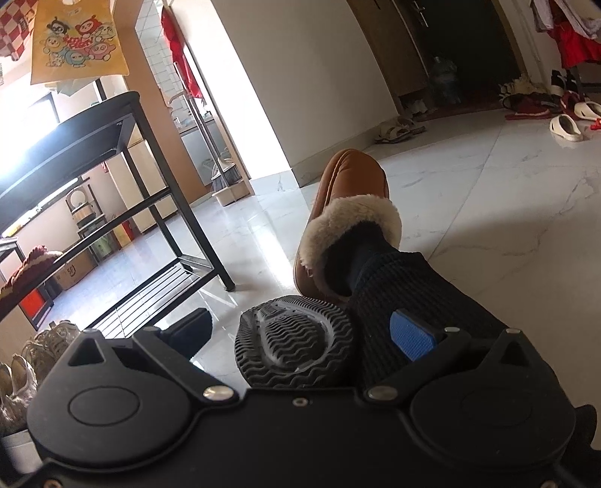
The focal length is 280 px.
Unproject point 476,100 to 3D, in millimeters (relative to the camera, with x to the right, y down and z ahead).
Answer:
(1511, -1281, 1841)

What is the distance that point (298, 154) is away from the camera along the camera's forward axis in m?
1.20

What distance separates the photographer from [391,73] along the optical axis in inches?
65.68

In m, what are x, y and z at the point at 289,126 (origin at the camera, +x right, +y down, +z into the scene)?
(-0.053, -0.539, 1.163)

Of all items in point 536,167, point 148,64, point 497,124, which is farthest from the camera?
point 148,64

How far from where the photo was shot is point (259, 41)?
101.6 centimetres

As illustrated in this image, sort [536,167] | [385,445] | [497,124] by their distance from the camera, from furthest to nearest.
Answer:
[497,124]
[536,167]
[385,445]

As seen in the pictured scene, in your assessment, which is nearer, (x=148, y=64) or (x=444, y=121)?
(x=444, y=121)

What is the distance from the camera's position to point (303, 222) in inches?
31.16

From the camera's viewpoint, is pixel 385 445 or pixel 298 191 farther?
pixel 298 191

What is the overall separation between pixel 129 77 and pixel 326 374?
311.6 cm

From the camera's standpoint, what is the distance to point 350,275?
13.47 inches

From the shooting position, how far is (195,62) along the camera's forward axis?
117.1 cm

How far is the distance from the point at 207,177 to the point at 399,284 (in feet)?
9.11

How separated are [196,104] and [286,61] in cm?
62.0

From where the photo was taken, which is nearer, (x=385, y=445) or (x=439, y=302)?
(x=385, y=445)

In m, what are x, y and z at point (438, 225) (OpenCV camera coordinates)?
(0.253, -0.042, 0.479)

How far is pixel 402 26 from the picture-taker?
178.4 cm

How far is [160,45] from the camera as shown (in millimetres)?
2116

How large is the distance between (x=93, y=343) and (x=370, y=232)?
0.32 metres

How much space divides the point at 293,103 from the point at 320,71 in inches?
11.61

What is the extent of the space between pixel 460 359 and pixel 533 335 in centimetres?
23.9

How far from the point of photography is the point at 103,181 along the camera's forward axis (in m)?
2.50
